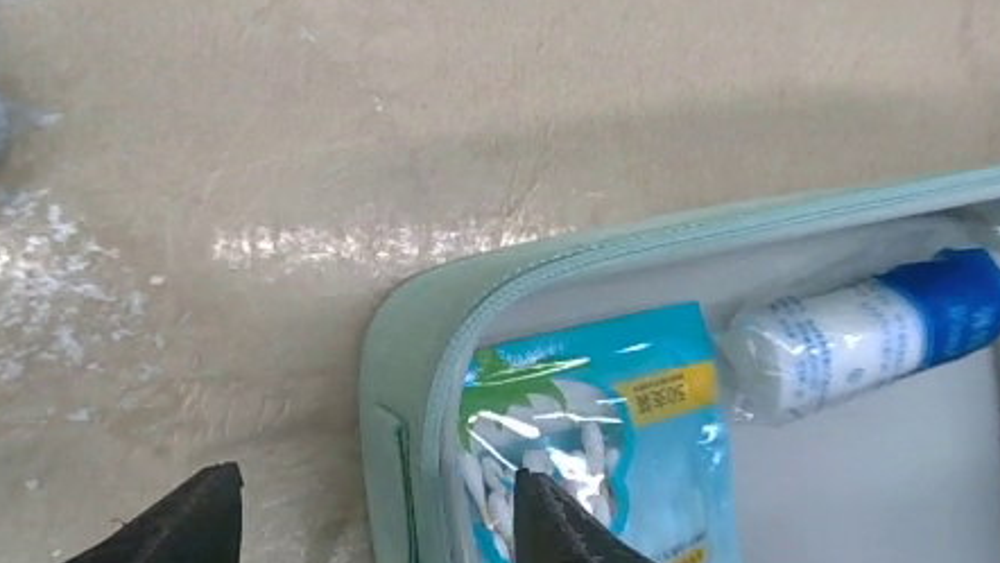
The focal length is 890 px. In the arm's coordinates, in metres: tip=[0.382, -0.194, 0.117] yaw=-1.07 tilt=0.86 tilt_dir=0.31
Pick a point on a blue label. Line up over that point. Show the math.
Blue label: pixel (960, 292)
Going straight down, the gripper lands at: (310, 426)
Offset right in the image ≈ 0.180 m
Offset up in the image ≈ 0.039 m
Image right, in the arm's axes = (cos(yaw), sin(yaw)) = (cos(-1.07), sin(-1.07)) = (0.480, -0.877)
Image up, in the arm's axes = (-sin(yaw), cos(yaw)) = (0.877, 0.480)
Move = offset right × image right + offset up × image up = 0.180 × (0.480, -0.877) + 0.039 × (0.877, 0.480) = (0.121, -0.139) m
Goal = tip + move = (0.382, -0.194) + (0.121, -0.139) = (0.503, -0.333) m
Distance to move = √(0.121² + (-0.139)²) = 0.184 m
Lined up before the move (within 0.02 m)? 0.184 ≥ 0.02, so no
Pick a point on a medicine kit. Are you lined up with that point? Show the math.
Medicine kit: pixel (878, 455)
Going straight down, the gripper lands at: (310, 426)
Offset right in the image ≈ 0.180 m
Offset up in the image ≈ -0.012 m
Image right, in the arm's axes = (cos(yaw), sin(yaw)) = (cos(-1.07), sin(-1.07)) = (0.480, -0.877)
Image up, in the arm's axes = (-sin(yaw), cos(yaw)) = (0.877, 0.480)
Move = offset right × image right + offset up × image up = 0.180 × (0.480, -0.877) + (-0.012) × (0.877, 0.480) = (0.076, -0.164) m
Goal = tip + move = (0.382, -0.194) + (0.076, -0.164) = (0.458, -0.358) m
Distance to move = √(0.076² + (-0.164)²) = 0.181 m
Lined up (within 0.02 m)? 0.181 ≥ 0.02, so no
